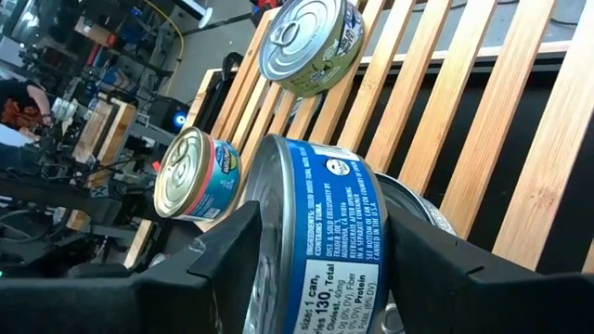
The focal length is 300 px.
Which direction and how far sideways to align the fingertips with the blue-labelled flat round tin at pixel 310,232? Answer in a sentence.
The horizontal offset in the image from the tool tip to the blue-labelled flat round tin at pixel 310,232 is 0.6 centimeters to the left.
